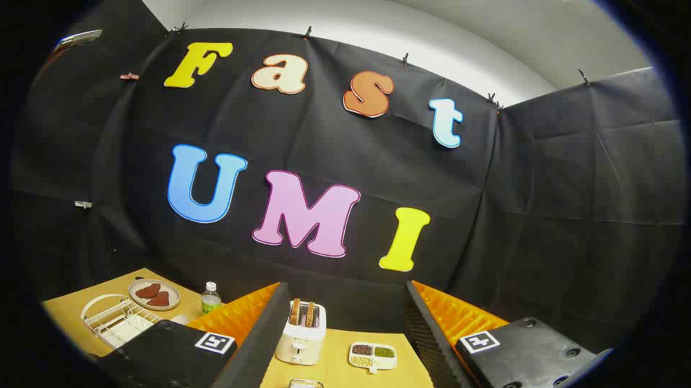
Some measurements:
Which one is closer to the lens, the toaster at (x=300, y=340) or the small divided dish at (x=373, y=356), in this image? the toaster
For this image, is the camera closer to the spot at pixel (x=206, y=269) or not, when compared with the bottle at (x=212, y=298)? no
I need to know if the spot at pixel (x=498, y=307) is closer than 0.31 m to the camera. no
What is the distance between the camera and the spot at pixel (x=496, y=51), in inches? 45 in
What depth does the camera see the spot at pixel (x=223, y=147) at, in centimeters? 79 cm
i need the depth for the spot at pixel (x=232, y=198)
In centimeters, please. 79 cm
